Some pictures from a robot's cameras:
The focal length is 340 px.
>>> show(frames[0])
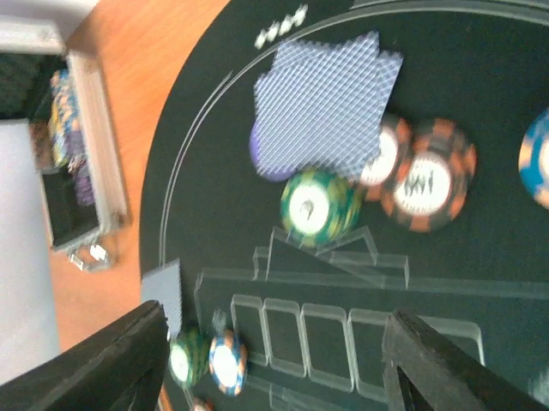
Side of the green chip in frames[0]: left.
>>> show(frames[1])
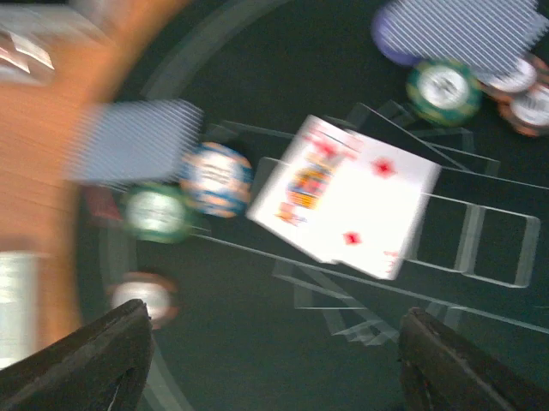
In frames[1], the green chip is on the right.
